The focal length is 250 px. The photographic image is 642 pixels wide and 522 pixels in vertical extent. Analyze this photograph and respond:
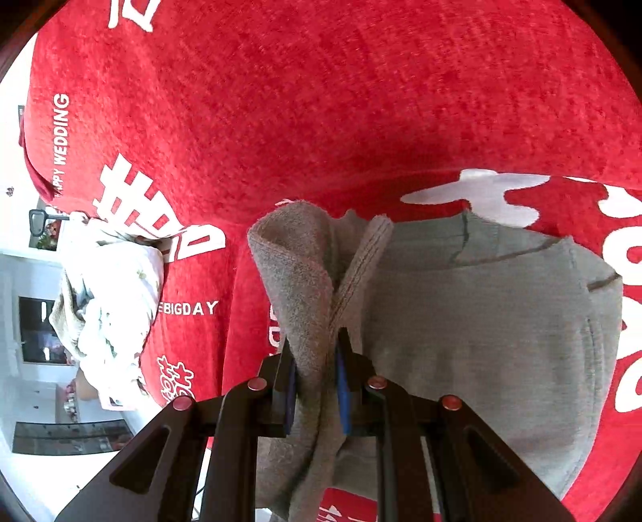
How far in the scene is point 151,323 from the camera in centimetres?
51.2

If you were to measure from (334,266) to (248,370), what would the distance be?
26.0 cm

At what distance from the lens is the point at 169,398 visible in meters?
0.458

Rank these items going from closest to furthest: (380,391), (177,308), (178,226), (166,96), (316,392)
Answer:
(380,391), (316,392), (166,96), (178,226), (177,308)

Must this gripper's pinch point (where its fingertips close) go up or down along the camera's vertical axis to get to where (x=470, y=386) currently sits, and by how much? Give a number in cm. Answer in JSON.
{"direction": "down", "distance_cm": 5.6}

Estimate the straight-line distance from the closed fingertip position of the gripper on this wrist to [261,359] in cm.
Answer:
20.8

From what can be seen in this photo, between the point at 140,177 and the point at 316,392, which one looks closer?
the point at 316,392

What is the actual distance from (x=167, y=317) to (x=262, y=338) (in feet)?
1.037

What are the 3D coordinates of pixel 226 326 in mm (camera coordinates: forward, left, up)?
(406, 155, -91)

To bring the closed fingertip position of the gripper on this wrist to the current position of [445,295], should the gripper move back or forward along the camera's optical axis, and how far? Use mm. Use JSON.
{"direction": "forward", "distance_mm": 65}

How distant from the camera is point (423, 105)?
0.381ft

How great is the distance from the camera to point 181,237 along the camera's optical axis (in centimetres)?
52.7

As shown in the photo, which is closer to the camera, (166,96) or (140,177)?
(166,96)

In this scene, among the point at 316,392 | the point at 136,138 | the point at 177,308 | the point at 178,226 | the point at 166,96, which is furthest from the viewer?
the point at 177,308

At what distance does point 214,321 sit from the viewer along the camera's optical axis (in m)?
0.410

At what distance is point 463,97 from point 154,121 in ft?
0.957

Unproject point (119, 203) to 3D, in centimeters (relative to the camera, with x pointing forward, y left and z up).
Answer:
(37.2, 40.1, 14.6)

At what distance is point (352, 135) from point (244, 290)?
0.920 ft

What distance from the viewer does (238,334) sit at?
35.6 centimetres

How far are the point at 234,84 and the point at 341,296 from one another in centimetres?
16.6

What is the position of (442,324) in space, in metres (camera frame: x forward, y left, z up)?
(0.189, -0.110, -0.042)

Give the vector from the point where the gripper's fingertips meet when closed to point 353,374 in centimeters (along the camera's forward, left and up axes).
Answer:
(-4.7, -1.3, 0.1)

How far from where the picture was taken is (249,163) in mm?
206

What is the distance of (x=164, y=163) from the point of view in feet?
0.876

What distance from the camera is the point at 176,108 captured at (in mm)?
161

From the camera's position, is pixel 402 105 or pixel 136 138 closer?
pixel 402 105

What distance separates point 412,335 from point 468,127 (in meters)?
0.173
